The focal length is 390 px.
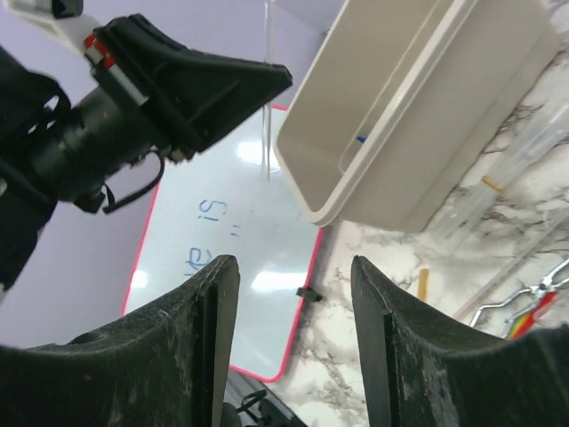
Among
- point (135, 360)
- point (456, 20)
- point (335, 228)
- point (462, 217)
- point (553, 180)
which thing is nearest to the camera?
point (135, 360)

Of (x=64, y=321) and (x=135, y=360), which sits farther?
(x=64, y=321)

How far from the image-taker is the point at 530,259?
0.323 m

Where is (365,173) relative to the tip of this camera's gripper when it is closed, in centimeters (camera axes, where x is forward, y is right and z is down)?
(20.0, 7.1, -5.6)

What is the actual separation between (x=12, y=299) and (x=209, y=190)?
36.7 centimetres

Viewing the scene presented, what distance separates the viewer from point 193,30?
776 mm

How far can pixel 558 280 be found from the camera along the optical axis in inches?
11.74

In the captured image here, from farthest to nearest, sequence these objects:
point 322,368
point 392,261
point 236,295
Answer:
point 322,368, point 392,261, point 236,295

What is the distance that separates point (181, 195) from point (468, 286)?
1.520 feet

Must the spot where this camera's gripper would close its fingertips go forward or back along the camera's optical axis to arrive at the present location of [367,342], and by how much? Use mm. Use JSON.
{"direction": "back", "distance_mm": 44}

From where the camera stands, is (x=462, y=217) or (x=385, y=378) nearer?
(x=385, y=378)

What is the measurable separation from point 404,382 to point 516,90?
0.385 meters

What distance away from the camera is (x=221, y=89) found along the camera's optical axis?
27.7 cm

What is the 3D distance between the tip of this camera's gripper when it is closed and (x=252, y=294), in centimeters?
47.2

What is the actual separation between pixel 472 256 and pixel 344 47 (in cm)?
29.4

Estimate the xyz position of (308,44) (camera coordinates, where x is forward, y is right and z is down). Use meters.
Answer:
(0.890, 0.056, -0.390)

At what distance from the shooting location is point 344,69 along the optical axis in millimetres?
495

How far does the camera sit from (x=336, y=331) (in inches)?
20.76

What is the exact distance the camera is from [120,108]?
26.3cm

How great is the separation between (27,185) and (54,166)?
24 millimetres

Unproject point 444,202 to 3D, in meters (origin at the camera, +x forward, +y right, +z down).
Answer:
(0.425, 0.181, -0.013)

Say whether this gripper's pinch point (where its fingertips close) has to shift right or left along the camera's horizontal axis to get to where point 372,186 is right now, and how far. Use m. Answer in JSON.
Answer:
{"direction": "right", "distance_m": 0.081}

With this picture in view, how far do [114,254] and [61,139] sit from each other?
1.554 feet

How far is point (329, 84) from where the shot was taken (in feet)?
1.645

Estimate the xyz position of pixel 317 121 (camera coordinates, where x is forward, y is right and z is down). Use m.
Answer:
(0.525, 0.046, -0.125)

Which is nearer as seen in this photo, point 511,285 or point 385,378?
point 385,378

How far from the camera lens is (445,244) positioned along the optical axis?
15.94 inches
